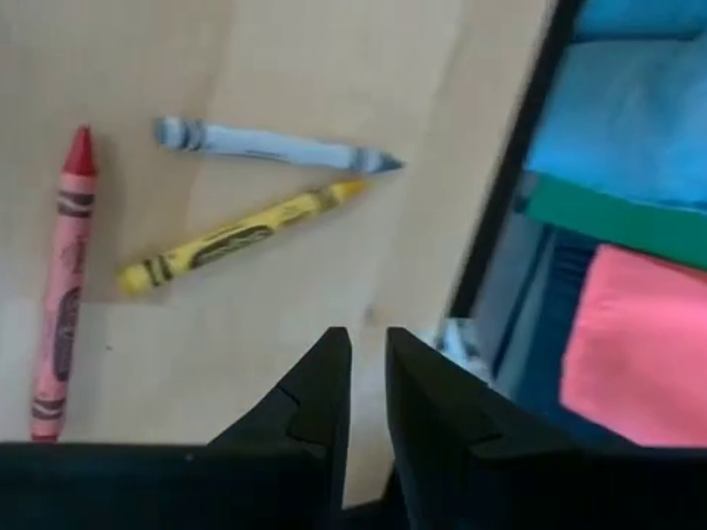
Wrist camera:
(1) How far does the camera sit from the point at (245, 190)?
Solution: Roughly 16.0 centimetres
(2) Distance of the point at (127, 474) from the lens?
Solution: Roughly 3.3 centimetres
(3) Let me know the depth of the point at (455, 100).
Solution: Roughly 20.7 centimetres
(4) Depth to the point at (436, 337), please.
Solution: Roughly 25.2 centimetres
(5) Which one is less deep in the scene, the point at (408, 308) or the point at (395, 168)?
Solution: The point at (395, 168)
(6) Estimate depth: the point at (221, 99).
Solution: Roughly 14.6 centimetres
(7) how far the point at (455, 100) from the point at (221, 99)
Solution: Roughly 10.6 centimetres
